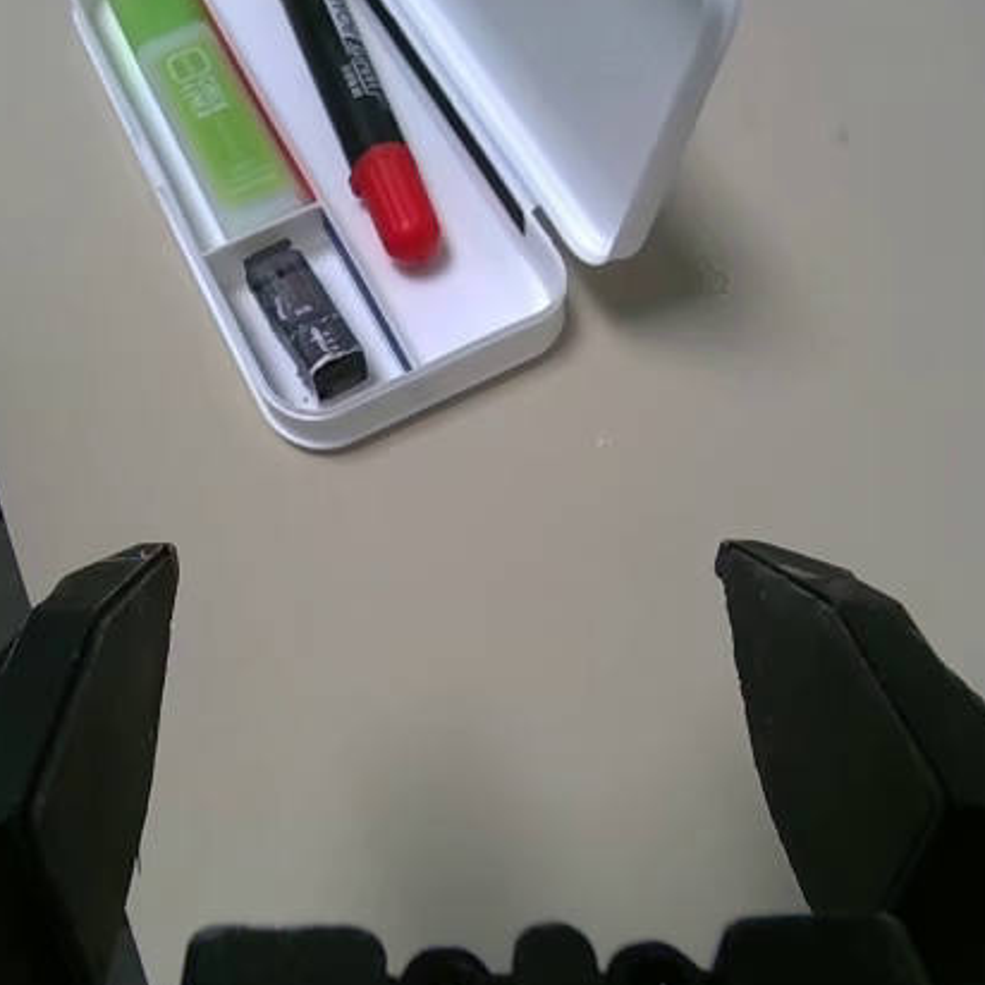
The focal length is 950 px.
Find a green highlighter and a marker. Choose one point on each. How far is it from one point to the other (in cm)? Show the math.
Green highlighter: at (228, 142), depth ≈ 26.7 cm
Marker: at (386, 178), depth ≈ 25.6 cm
Difference across the image ≈ 4.7 cm
Depth difference = 26.7 - 25.6 = 1.1 cm
Total distance = √(difference across the image² + depth difference²) = √(4.7² + 1.1²) = 4.8 cm
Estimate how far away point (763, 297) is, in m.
0.251
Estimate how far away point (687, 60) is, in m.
0.181
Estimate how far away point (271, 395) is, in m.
0.235
